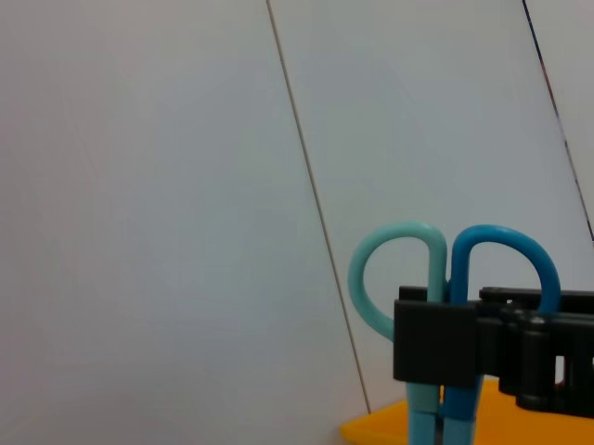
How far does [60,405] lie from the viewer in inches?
14.77

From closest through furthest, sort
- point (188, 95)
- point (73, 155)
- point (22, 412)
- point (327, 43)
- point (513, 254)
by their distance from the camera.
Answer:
point (22, 412), point (73, 155), point (188, 95), point (327, 43), point (513, 254)

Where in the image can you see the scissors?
[459,271]

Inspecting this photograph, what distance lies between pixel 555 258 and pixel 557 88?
0.727 feet

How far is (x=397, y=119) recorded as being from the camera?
1.923ft

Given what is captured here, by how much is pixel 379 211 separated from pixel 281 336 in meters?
0.163

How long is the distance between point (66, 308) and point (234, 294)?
4.95 inches

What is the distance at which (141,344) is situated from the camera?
1.341 ft

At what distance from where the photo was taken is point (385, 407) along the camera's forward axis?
1.659 feet

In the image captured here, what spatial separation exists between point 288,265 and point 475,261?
23.2 centimetres

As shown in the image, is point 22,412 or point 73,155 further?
point 73,155

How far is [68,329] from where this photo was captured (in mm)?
387

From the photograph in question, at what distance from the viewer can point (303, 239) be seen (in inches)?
19.57

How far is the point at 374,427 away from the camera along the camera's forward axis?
47.7 cm

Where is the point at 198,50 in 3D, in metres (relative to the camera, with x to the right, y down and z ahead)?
(-0.078, -0.147, 0.480)

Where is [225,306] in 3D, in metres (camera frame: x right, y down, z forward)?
(-0.051, 0.065, 0.447)

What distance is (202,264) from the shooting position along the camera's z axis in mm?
445

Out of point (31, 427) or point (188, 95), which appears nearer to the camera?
point (31, 427)
